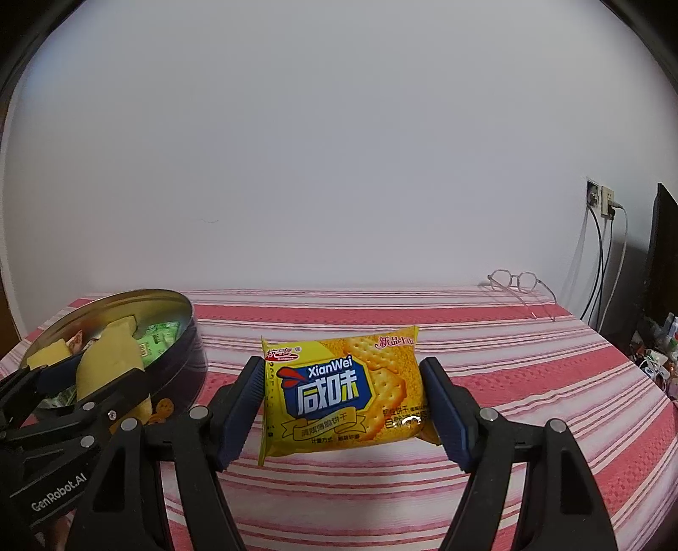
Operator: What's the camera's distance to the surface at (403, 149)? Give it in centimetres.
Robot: 41
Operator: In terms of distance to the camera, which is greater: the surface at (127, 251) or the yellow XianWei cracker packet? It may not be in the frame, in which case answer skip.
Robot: surface at (127, 251)
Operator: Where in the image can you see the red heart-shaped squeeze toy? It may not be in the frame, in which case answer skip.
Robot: skip
